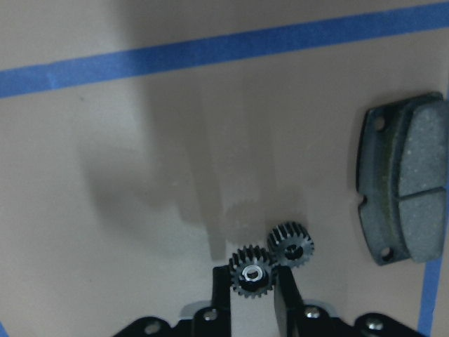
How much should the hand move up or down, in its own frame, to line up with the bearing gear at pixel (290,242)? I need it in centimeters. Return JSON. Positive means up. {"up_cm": 2.3}
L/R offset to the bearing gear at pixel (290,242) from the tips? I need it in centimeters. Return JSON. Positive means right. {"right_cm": 1.8}
